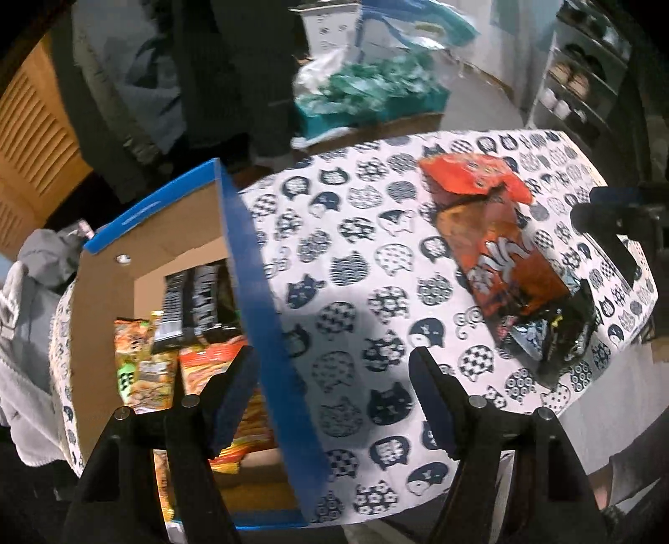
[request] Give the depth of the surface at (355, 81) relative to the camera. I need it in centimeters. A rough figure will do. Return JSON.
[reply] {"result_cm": 34}
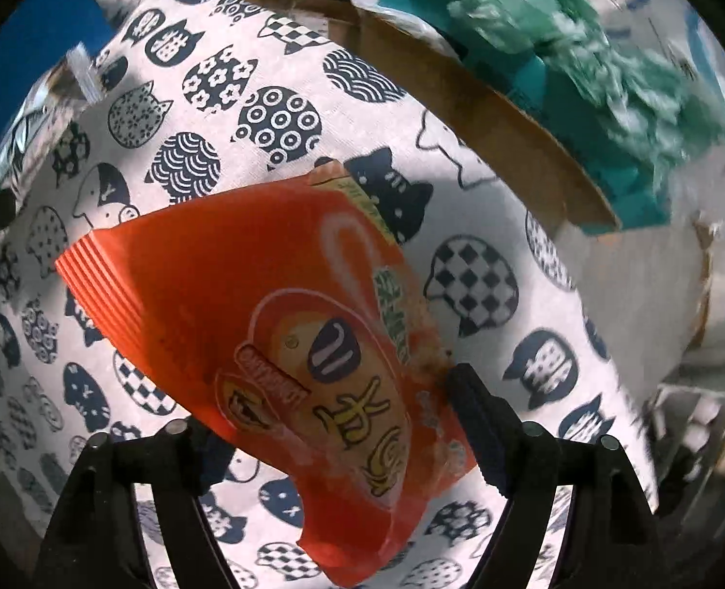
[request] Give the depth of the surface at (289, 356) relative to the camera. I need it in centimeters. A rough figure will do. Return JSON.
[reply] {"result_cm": 7}
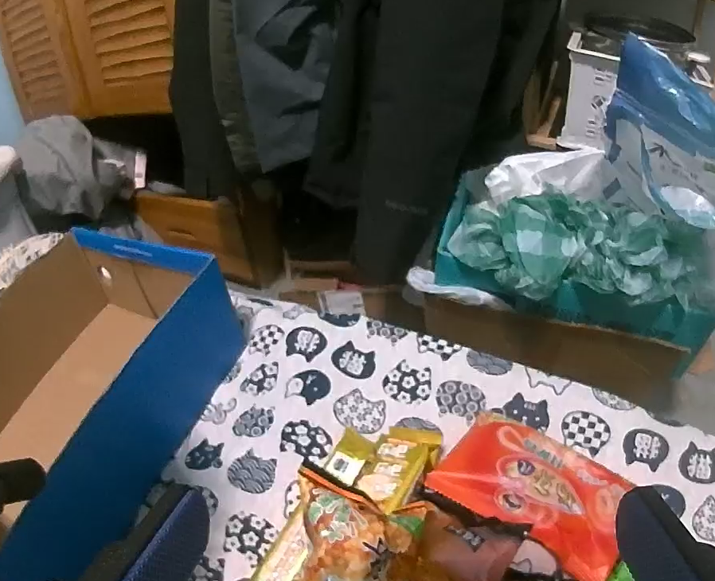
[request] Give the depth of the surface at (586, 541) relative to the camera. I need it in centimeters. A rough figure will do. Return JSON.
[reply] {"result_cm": 26}
